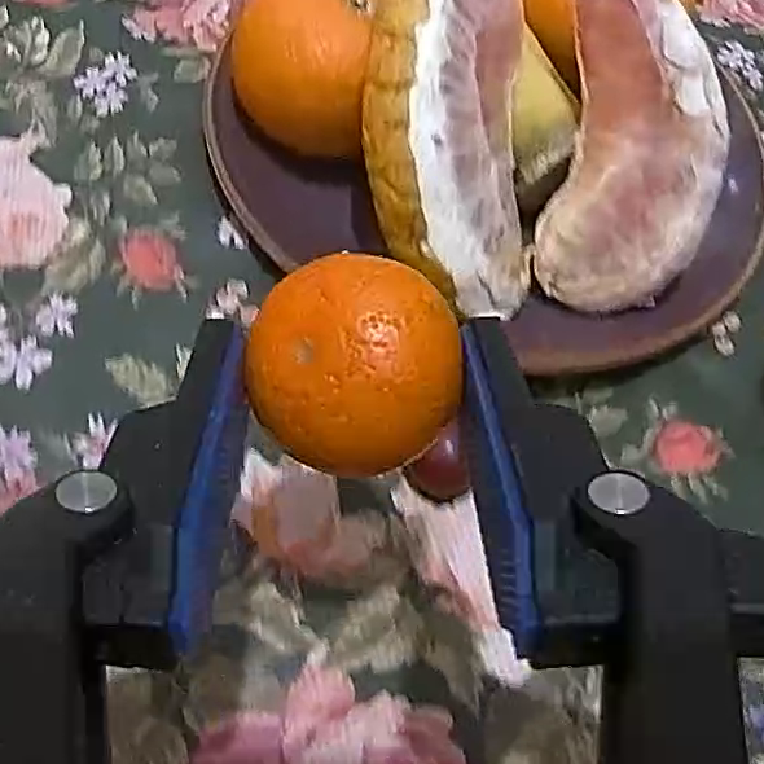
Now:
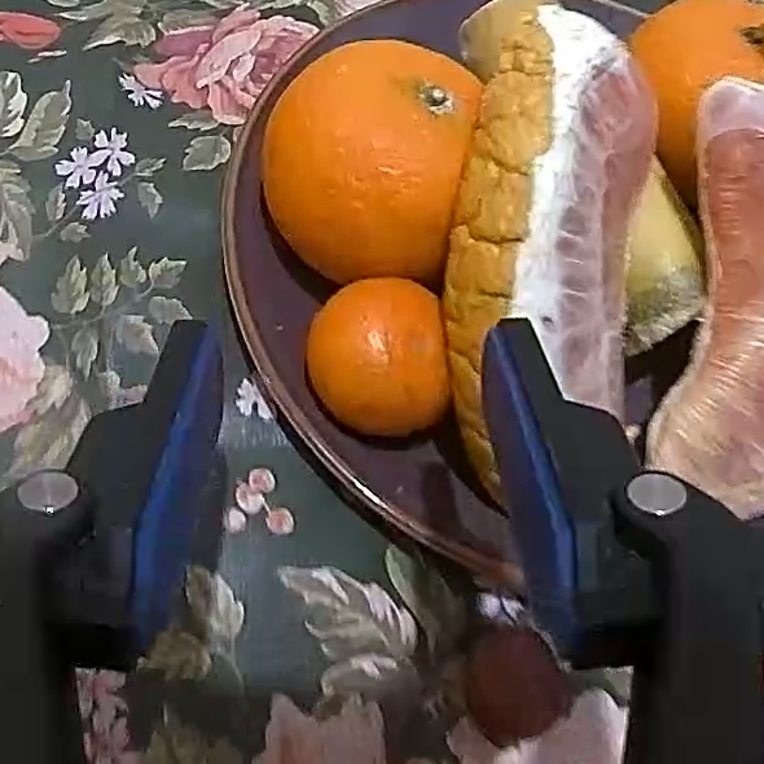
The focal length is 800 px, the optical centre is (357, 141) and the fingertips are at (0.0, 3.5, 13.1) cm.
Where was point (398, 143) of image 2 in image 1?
[324, 32]
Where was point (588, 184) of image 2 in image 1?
[461, 47]
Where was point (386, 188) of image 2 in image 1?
[316, 63]
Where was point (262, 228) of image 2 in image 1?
[232, 109]
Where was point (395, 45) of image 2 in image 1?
out of view
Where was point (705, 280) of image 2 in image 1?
[578, 122]
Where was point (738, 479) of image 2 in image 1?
[607, 270]
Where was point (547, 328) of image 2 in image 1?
[437, 147]
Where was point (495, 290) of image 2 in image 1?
[395, 121]
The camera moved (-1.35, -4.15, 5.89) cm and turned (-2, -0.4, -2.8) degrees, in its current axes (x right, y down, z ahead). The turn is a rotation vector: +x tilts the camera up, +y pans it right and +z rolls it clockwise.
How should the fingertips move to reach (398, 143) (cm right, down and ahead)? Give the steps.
Same point in image 1: (324, 32)
Lens distortion: small
With the camera's turn undone = (324, 32) rotated by (2, 0.4, 2.8) degrees = (336, 2)
Shift in y = 2 − 143 = -141 px
Pixels from centre = 2 − 141 = -139 px
Depth = (focal length × move down − pixels from centre × move ahead) ÷ shift = (800 × (-4.15) − (-139) × 5.89) ÷ (-141) = (-3320 − (-818.71)) ÷ (-141) = -2501.29 ÷ (-141) = 17.7 cm
Right of the camera = (x − centre x) × depth ÷ focal length = (398 − 357) × 17.7 ÷ 800 = 0.9 cm
Down from the camera = (y − centre y) × depth ÷ focal length = (143 − 141) × 17.7 ÷ 800 = 0.0 cm
From the fingertips = (right, down, depth) − fingertips = (0.9, 0.0, 17.7) − (0.0, 3.5, 13.1) = (0.9, -3.5, 4.6) cm
Between the fingers? no
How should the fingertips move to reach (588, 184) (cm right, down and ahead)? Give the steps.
Same point in image 1: (461, 47)
Lens distortion: small
With the camera's turn undone = (461, 47) rotated by (2, 0.4, 2.8) degrees = (472, 24)
Shift in y = 24 − 184 = -160 px
Pixels from centre = 24 − 141 = -117 px
Depth = (focal length × move down − pixels from centre × move ahead) ÷ shift = (800 × (-4.15) − (-117) × 5.89) ÷ (-160) = (-3320 − (-689.13)) ÷ (-160) = -2630.87 ÷ (-160) = 16.4 cm
Right of the camera ≈ 4.9 cm
Down from the camera ≈ 0.9 cm
From the fingertips = (right, down, depth) − fingertips = (4.9, 0.9, 16.4) − (0.0, 3.5, 13.1) = (4.9, -2.6, 3.3) cm
Between the fingers? no
